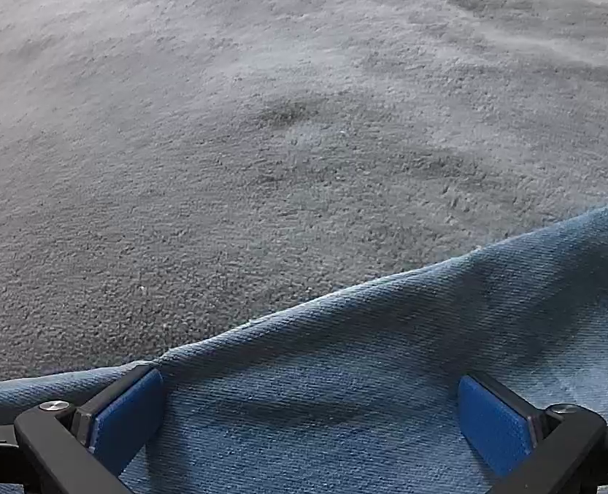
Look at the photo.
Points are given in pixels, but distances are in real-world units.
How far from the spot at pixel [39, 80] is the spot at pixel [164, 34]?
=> Roughly 7.5 centimeters in a straight line.
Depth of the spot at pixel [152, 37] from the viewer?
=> Approximately 28.5 centimeters.
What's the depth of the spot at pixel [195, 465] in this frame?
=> 13.7 centimeters.
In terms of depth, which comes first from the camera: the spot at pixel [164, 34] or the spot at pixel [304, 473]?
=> The spot at pixel [304, 473] is nearer the lens.
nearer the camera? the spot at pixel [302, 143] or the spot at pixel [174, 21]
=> The spot at pixel [302, 143], by the look of it.
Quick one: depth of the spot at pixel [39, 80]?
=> 26.9 centimeters or so.
